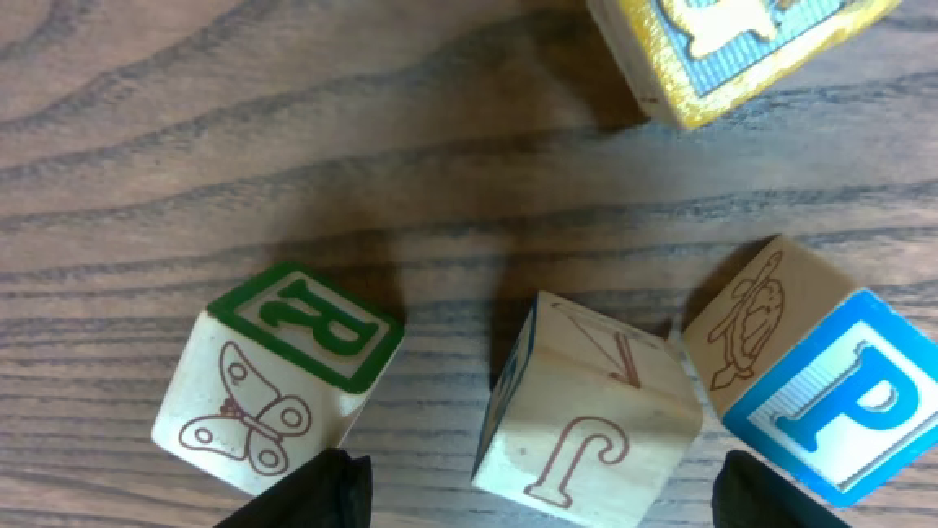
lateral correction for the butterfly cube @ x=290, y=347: Left by 0.038m
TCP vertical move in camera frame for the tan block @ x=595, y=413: Up
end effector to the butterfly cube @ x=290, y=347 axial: 0.006m
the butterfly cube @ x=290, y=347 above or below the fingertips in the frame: Above
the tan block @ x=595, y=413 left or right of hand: Right
